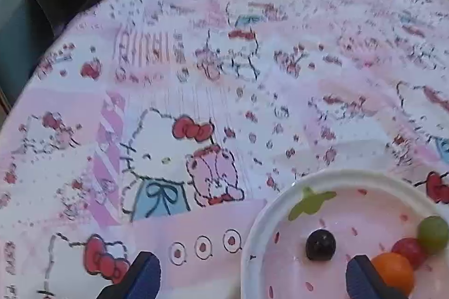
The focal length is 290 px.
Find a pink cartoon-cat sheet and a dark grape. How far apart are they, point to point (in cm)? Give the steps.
Pink cartoon-cat sheet: at (165, 161), depth: about 26.1 cm
Dark grape: at (320, 245), depth: about 22.3 cm
Gap across the image: about 15.1 cm
Depth gap = 26.1 - 22.3 = 3.8 cm
Straight-line distance = sqrt(gap across the image^2 + depth gap^2) = sqrt(15.1^2 + 3.8^2) = 15.6 cm
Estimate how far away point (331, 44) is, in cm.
39.7
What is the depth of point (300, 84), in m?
0.345
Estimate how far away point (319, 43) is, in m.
0.397
